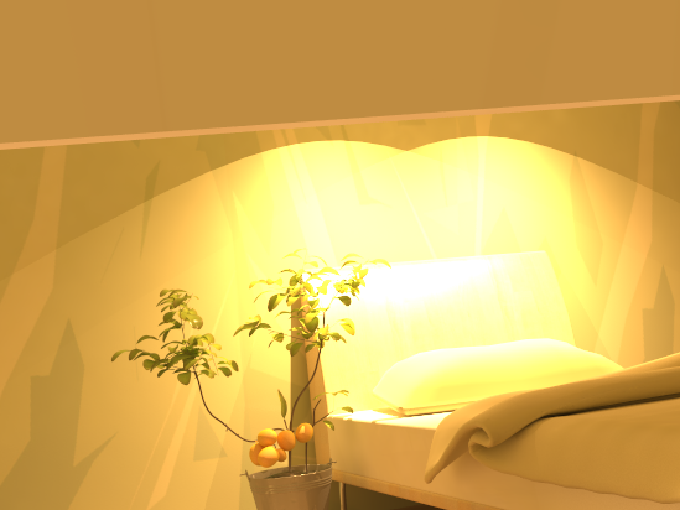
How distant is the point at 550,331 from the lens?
13.5 feet

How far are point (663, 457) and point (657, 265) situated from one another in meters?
2.70

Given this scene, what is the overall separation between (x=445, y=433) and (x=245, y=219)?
1433mm

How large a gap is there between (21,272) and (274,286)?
0.85 metres

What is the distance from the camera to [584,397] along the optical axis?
8.12 ft

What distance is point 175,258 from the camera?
382 cm

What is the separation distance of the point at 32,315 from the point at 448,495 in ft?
5.09

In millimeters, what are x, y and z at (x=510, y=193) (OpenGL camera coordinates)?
(676, 242, -4304)

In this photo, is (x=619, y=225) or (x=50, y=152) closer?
(x=50, y=152)

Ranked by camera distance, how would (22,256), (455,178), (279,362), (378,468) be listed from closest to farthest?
(378,468)
(22,256)
(279,362)
(455,178)

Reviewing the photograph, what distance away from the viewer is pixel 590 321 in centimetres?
438

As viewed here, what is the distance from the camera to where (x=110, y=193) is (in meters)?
3.76

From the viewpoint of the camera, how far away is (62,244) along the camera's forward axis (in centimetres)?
369

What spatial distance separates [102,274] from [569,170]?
1.90 metres

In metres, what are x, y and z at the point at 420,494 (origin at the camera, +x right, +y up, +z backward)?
(0.22, -0.66, -3.03)

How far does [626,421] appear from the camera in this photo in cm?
218

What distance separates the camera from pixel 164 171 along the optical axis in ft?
12.6

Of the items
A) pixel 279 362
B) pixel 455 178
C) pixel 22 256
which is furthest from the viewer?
pixel 455 178

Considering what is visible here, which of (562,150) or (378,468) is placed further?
(562,150)

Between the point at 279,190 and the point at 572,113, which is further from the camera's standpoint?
the point at 572,113

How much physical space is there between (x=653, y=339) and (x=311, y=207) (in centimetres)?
157

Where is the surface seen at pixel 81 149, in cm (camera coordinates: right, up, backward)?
(-86, 36, -374)

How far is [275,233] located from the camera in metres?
3.95
